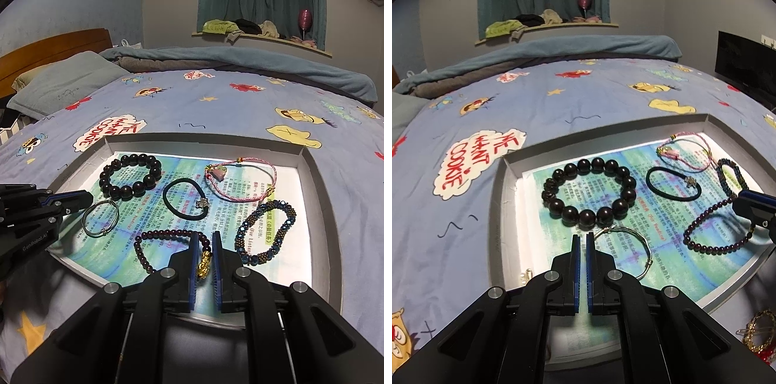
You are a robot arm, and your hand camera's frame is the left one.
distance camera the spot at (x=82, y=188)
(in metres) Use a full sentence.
Along the camera's viewing axis, the spot at (x=82, y=188) is 0.221 meters out.
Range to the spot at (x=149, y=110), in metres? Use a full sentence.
The spot at (x=149, y=110) sits 0.404 meters from the camera.
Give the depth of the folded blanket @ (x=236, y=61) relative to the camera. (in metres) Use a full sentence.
From the viewpoint of this photo, the folded blanket @ (x=236, y=61) is 0.790 meters away.
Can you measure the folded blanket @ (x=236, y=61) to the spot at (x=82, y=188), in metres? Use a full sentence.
The Euclidean distance from the folded blanket @ (x=236, y=61) to the spot at (x=82, y=188) measures 0.988 meters.
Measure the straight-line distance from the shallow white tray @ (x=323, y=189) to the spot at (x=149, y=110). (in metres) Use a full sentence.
From the shallow white tray @ (x=323, y=189) to the spot at (x=149, y=110) it is 0.402 meters.
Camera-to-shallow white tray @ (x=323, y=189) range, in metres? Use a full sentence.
The depth at the shallow white tray @ (x=323, y=189) is 0.130 meters.
